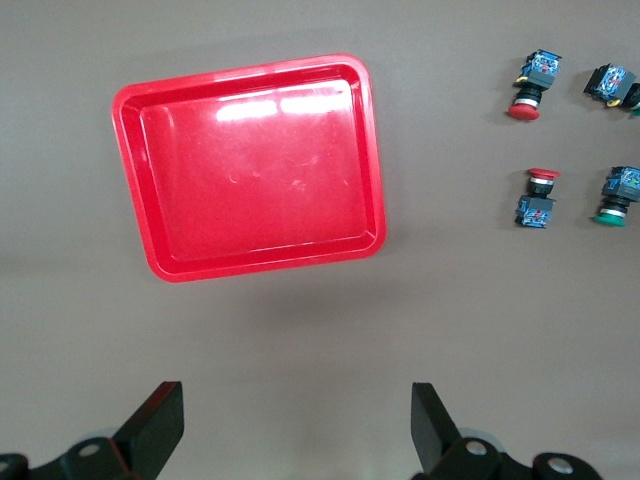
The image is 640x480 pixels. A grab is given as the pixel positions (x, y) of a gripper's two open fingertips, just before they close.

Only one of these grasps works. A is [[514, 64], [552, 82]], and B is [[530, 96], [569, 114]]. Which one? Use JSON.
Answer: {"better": "A", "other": "finger_hits_object"}

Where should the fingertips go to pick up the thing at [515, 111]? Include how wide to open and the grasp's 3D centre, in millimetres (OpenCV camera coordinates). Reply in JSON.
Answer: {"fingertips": [[506, 79], [547, 94]], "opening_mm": 59, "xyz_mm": [266, -206, 502]}

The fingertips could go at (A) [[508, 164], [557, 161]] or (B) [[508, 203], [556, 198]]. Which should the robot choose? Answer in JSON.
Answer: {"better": "B", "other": "slips"}

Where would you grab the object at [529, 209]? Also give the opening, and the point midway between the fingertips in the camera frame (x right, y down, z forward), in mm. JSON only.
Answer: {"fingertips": [[523, 229], [545, 166]], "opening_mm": 90, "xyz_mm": [293, -64, 534]}

